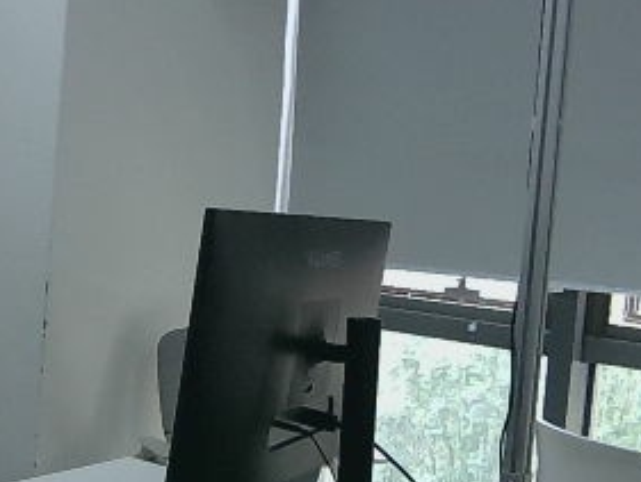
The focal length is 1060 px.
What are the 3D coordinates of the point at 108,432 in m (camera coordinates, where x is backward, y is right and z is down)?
(-2.595, -0.524, 0.474)

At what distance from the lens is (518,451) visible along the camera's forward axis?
1.423 m

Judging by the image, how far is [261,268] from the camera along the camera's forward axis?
112.1cm

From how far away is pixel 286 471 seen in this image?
4.096 feet

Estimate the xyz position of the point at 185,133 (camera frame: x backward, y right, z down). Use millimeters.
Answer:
(-2792, -354, -282)

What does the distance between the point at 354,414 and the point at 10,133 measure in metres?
1.505

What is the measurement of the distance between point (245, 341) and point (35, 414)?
1441 millimetres

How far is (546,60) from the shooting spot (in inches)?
53.53

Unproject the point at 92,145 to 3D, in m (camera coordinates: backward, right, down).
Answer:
(-2.489, -0.536, -0.225)

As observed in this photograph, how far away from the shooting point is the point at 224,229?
103.8 cm

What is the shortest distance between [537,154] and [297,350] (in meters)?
0.422

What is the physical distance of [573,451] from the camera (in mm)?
2161

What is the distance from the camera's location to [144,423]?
8.906 feet

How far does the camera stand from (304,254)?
47.83 inches

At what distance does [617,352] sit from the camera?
9.447ft

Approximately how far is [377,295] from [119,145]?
4.233ft

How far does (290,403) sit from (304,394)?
34 millimetres
